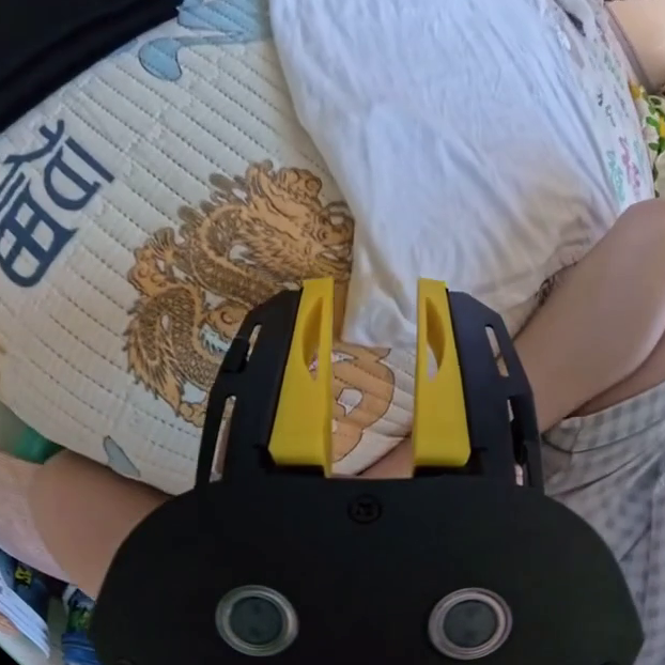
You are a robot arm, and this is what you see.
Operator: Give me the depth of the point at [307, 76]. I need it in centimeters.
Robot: Somewhere near 13.7 centimeters.
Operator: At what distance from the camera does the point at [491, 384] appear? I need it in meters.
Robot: Estimated at 0.075 meters.
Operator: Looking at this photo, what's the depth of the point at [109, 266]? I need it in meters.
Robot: Close to 0.120 meters.
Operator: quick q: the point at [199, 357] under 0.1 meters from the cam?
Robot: Nope
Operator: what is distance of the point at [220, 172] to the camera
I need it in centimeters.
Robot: Around 13.4 centimeters.
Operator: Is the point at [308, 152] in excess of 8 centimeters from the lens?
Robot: Yep
